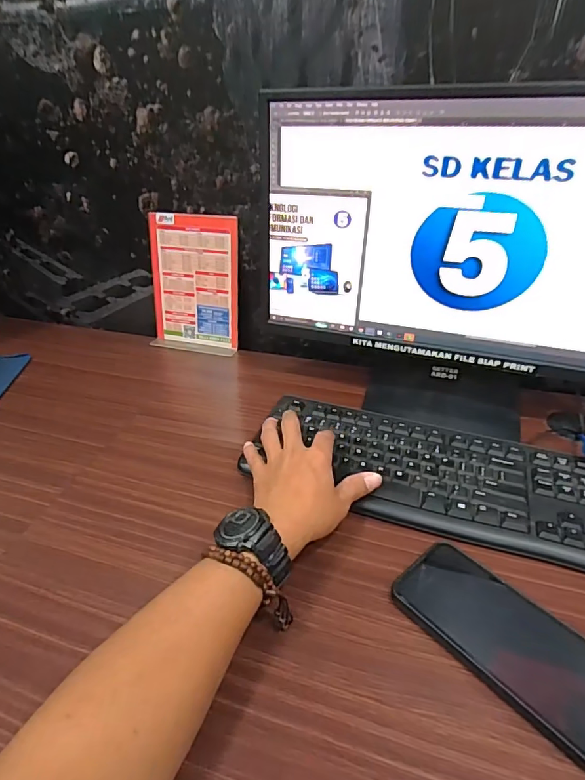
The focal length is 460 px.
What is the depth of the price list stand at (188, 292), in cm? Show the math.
Edge pixels: (193, 214), (193, 351)
Real size ~ 22.2 cm
Size in the image = 351 - 214 = 137 px
Distance from the camera = focal length * real size / size in the image = 460 * 22.2 / 137 = 74.5 cm
